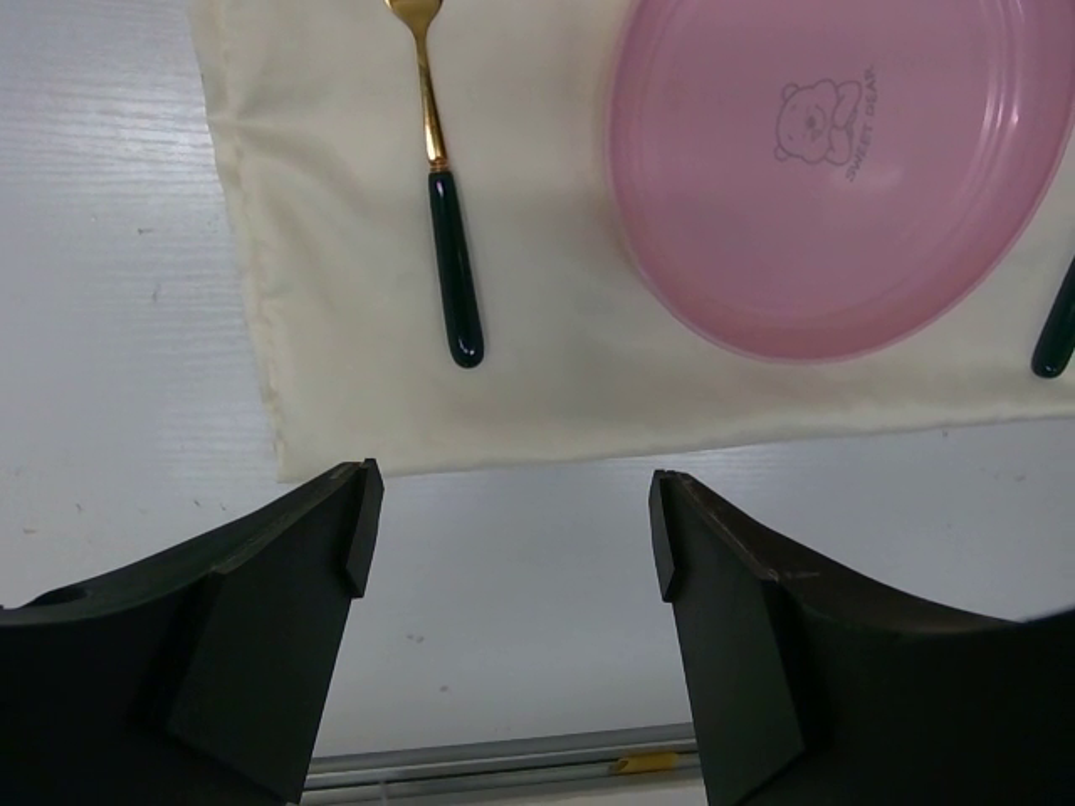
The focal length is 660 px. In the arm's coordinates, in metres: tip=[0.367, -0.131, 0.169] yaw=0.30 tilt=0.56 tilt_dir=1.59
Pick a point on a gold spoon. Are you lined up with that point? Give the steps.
Gold spoon: pixel (461, 318)
Going straight down, the gripper lands at: (469, 332)
Offset right in the picture ≈ -0.003 m
Offset up in the picture ≈ 0.006 m
Picture right, in the arm's axes = (cos(yaw), sin(yaw)) = (cos(0.30), sin(0.30)) = (0.955, 0.296)
Picture up, in the arm's axes = (-sin(yaw), cos(yaw)) = (-0.296, 0.955)
Move = offset right * picture right + offset up * picture up = -0.003 * (0.955, 0.296) + 0.006 * (-0.296, 0.955) = (-0.005, 0.005) m
Target = tip + move = (0.367, -0.131) + (-0.005, 0.005) = (0.362, -0.126) m
Length of the move = sqrt((-0.005)^2 + 0.005^2) = 0.007 m
Lined up (within 0.02 m)? 0.007 < 0.02, so yes
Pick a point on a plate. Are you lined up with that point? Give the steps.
Plate: pixel (830, 163)
Going straight down, the gripper lands at: (469, 332)
Offset right in the picture ≈ 0.158 m
Offset up in the picture ≈ 0.070 m
Picture right, in the arm's axes = (cos(yaw), sin(yaw)) = (cos(0.30), sin(0.30)) = (0.955, 0.296)
Picture up, in the arm's axes = (-sin(yaw), cos(yaw)) = (-0.296, 0.955)
Move = offset right * picture right + offset up * picture up = 0.158 * (0.955, 0.296) + 0.070 * (-0.296, 0.955) = (0.130, 0.114) m
Target = tip + move = (0.367, -0.131) + (0.130, 0.114) = (0.497, -0.017) m
Length of the move = sqrt(0.130^2 + 0.114^2) = 0.173 m
Lined up (within 0.02 m)? 0.173 >= 0.02, so no
